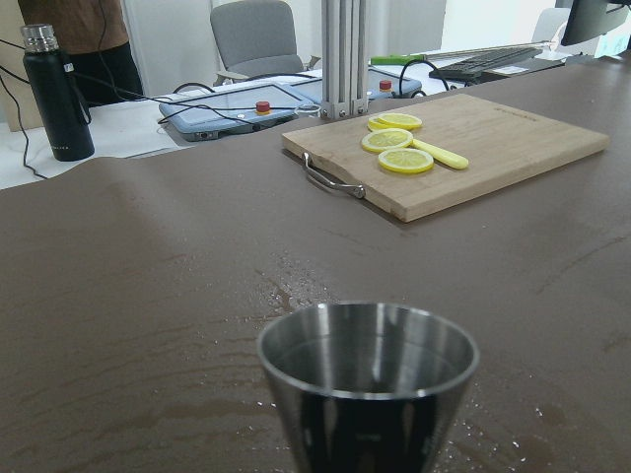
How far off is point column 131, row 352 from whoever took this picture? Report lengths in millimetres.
Approximately 294 millimetres.

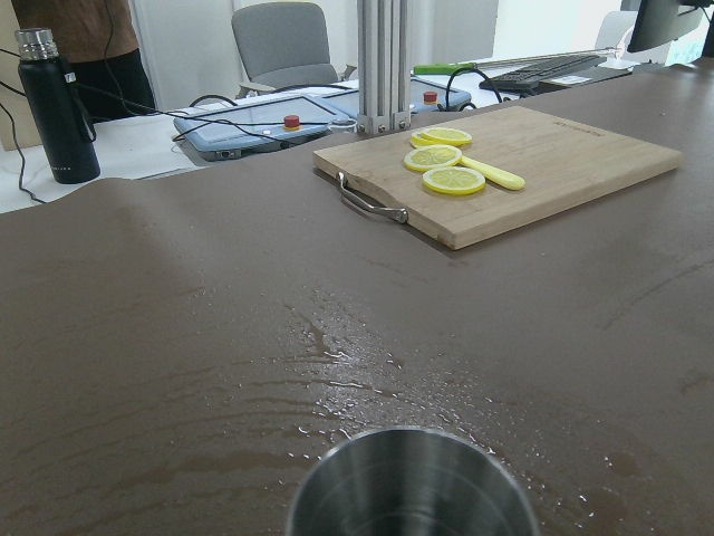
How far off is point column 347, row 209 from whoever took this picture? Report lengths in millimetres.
Approximately 494 millimetres.

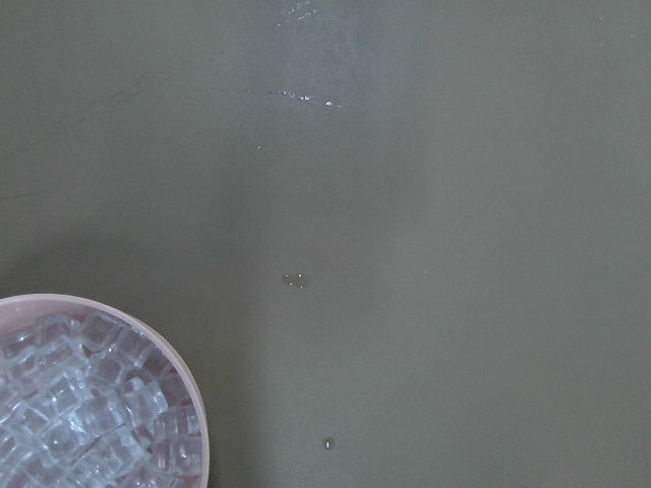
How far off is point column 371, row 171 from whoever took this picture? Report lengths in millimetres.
Approximately 399 millimetres.

